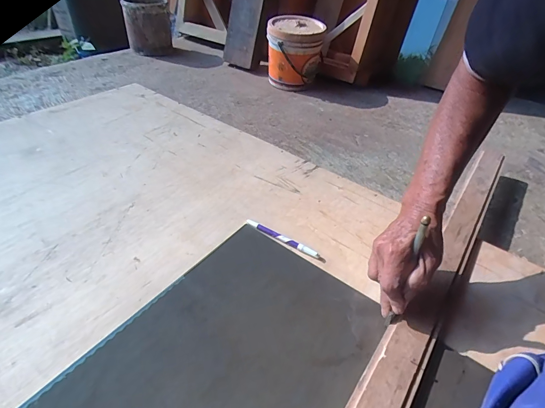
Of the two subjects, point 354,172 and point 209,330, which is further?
point 354,172

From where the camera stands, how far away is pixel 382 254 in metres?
0.417

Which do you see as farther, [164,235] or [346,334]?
[164,235]

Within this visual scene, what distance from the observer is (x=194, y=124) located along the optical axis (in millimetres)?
829

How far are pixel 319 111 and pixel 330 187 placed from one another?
466 millimetres

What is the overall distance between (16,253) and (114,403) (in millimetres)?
303

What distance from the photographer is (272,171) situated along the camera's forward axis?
2.293ft

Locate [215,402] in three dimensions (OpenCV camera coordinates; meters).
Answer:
(-0.063, 0.223, 0.364)

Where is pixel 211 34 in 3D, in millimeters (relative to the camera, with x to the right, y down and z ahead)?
(-280, -778, 1469)

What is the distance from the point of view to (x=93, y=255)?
0.511 meters

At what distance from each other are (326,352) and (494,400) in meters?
0.215

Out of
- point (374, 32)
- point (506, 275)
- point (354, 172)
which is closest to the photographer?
point (506, 275)

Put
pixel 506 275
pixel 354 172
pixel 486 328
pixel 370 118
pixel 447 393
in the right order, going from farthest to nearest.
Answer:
pixel 370 118 → pixel 354 172 → pixel 506 275 → pixel 486 328 → pixel 447 393

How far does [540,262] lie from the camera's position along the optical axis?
60.5 cm

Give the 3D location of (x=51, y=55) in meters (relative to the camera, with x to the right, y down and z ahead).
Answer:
(-1.052, -0.707, 1.533)

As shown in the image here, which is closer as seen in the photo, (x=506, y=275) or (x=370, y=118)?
(x=506, y=275)

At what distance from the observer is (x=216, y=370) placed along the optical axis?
39.1 centimetres

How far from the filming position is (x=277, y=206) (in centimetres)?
61.8

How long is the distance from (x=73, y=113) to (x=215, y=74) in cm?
55.4

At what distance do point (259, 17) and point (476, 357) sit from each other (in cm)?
122.8

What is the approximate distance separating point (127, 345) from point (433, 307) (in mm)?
413

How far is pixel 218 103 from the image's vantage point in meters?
1.035

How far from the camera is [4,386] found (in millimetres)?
369
